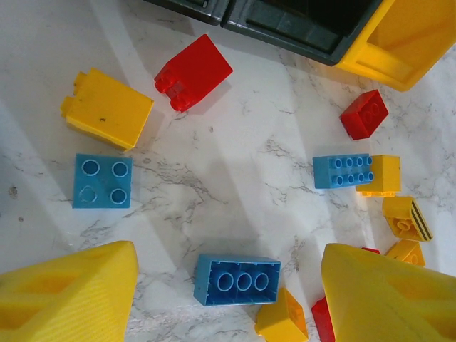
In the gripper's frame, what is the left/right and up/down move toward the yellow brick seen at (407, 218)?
Shift 19.5 centimeters to the right and 12.4 centimeters down.
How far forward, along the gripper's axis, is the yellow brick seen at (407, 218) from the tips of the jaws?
17.4 centimeters more.
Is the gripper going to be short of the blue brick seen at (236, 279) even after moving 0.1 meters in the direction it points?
no
